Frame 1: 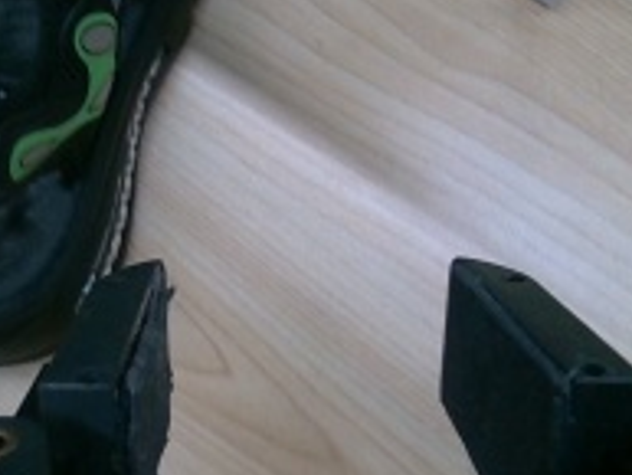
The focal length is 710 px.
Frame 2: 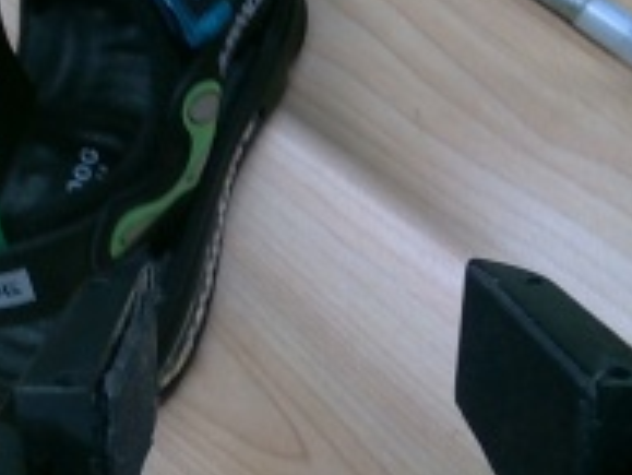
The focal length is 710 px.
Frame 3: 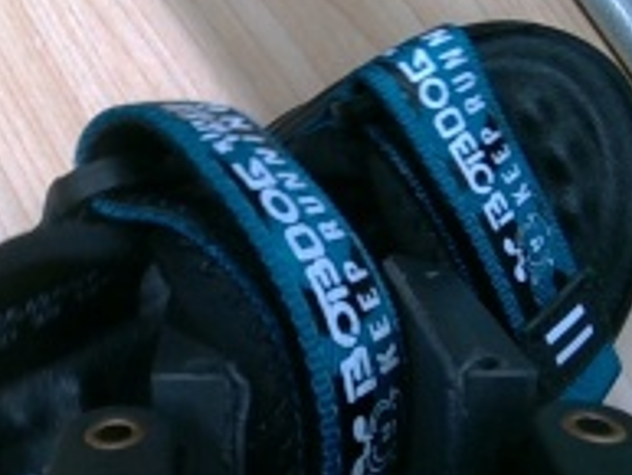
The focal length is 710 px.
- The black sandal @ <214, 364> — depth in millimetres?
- 75 mm.
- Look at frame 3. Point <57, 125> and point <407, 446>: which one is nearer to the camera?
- Point <407, 446>.
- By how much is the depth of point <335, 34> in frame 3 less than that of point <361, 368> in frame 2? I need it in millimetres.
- 27 mm.
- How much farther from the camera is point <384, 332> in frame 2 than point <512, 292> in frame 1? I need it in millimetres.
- 113 mm.
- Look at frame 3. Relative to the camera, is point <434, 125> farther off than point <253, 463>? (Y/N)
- Y.
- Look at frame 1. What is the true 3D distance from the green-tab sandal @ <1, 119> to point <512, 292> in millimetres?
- 105 mm.
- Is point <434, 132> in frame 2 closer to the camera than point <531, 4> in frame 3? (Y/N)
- N.
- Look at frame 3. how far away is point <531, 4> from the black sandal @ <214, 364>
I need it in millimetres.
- 145 mm.
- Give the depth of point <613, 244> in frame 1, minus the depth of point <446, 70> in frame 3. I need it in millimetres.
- 123 mm.
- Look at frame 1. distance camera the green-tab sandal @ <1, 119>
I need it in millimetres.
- 140 mm.
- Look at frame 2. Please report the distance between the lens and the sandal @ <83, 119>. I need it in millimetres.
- 189 mm.
